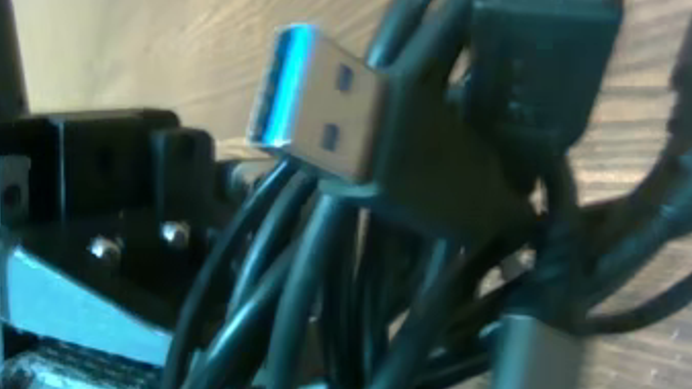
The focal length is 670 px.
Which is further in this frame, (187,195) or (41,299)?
(187,195)

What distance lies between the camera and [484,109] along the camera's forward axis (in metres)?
0.10

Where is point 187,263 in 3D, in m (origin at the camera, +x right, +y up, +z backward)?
(-0.042, -0.018, -0.171)

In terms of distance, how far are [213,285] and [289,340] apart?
30mm

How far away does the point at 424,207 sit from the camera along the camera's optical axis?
88mm

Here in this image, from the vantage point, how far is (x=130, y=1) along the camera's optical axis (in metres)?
0.81

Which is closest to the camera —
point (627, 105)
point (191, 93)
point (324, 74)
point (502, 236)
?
point (324, 74)

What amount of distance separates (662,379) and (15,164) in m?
0.19

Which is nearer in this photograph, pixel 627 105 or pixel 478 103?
pixel 478 103

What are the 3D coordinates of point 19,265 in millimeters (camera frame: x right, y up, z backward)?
(-75, -16, -146)

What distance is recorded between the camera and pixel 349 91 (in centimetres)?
8.0

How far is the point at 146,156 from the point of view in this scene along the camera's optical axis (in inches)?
7.30

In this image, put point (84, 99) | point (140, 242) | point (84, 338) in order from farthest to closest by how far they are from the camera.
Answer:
point (84, 99) → point (140, 242) → point (84, 338)

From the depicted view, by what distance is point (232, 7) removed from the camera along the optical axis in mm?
531

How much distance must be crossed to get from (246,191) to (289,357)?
0.401 feet

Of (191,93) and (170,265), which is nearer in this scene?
(170,265)

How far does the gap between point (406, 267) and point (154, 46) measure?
64.0 centimetres

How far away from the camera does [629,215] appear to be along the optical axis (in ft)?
0.32

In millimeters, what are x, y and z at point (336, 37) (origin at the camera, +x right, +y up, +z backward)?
(-6, 93, -392)

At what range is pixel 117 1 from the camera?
0.86 metres

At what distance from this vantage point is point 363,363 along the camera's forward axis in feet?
0.34

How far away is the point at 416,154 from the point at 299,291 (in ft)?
0.09
